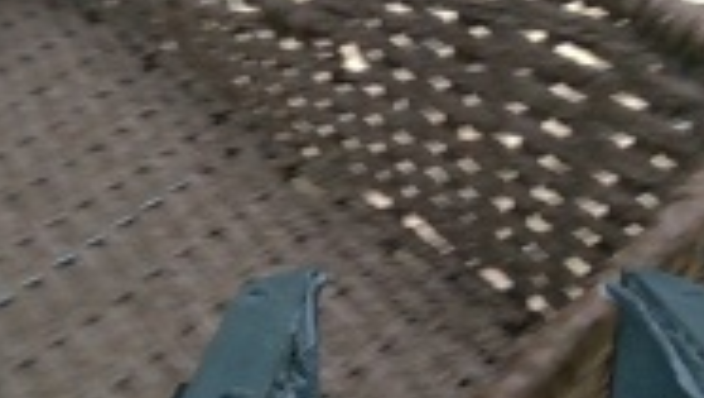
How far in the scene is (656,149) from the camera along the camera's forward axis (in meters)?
0.201

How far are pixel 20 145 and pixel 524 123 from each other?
20.0cm

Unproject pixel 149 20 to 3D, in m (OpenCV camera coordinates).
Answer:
(-0.082, -0.072, 0.350)

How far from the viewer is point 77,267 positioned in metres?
0.283

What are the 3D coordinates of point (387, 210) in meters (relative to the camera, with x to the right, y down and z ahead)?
(0.013, 0.004, 0.282)

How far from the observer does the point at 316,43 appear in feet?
0.904

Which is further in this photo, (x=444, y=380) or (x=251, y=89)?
(x=251, y=89)

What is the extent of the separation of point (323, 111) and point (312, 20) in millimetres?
31

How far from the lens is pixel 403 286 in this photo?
26.8cm

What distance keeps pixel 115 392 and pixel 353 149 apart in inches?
4.32

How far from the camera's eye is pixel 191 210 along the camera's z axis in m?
0.297

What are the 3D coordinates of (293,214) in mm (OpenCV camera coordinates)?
(-20, 6, 293)

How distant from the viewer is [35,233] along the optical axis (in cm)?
29.5

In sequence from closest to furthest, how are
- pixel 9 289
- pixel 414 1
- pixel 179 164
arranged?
pixel 414 1, pixel 9 289, pixel 179 164

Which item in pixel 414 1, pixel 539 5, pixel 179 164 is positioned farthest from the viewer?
pixel 179 164

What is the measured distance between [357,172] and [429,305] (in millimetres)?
54

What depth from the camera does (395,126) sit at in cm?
26.4

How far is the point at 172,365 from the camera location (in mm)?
252

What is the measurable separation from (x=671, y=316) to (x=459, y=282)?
0.181 m

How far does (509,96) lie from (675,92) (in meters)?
0.049

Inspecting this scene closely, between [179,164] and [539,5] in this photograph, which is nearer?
[539,5]

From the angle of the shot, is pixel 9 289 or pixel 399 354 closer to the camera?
pixel 399 354

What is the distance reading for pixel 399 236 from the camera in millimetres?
282
